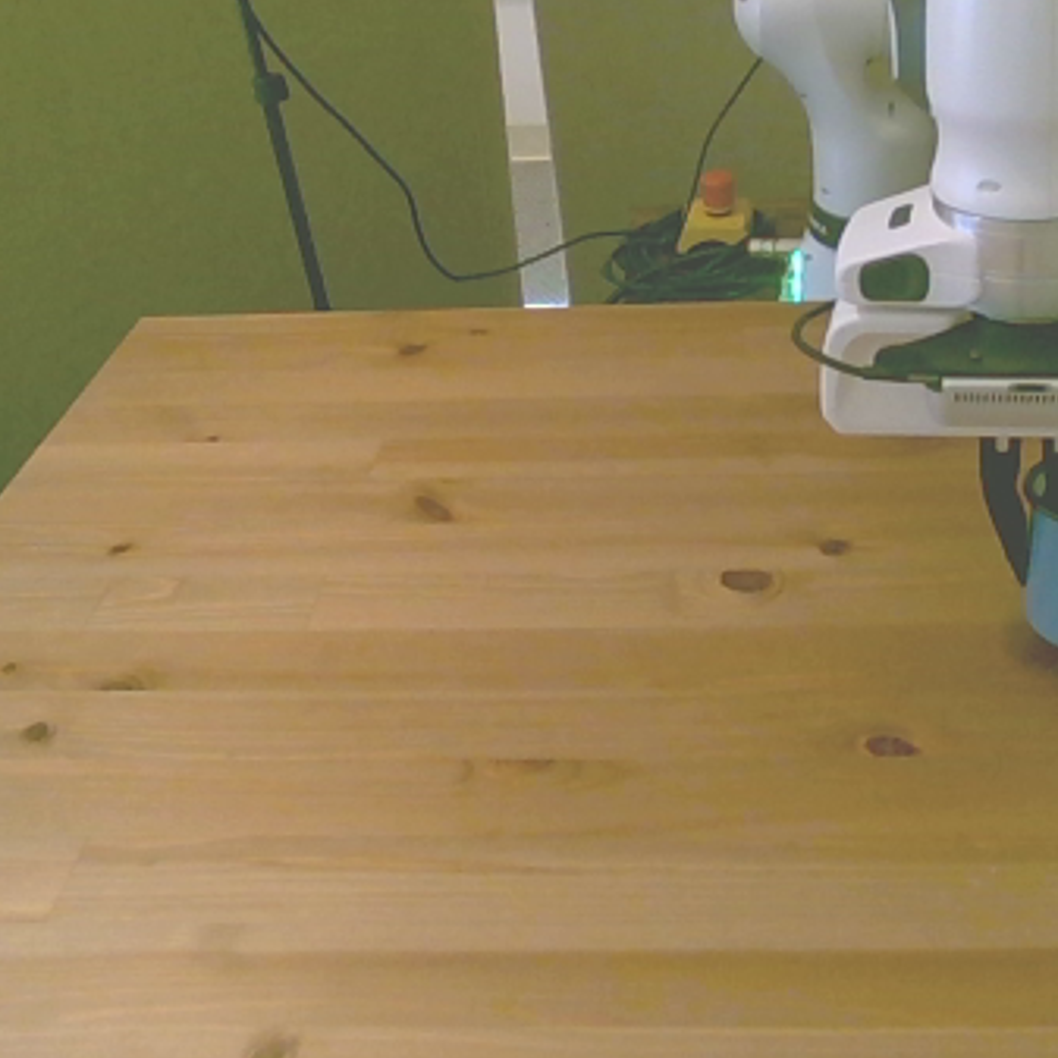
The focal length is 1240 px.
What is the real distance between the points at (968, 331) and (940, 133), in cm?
9.5
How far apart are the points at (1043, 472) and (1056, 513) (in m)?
0.026
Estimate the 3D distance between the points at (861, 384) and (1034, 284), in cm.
10.6
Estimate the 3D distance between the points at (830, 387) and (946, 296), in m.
0.082
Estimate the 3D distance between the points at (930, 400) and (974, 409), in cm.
2.1
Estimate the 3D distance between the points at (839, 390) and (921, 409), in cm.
4.0
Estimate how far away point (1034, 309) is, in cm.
52.2
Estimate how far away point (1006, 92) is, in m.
0.476
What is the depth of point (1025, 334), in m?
0.543
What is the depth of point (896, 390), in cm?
58.9
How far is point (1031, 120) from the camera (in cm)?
47.9
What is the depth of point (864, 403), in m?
0.597
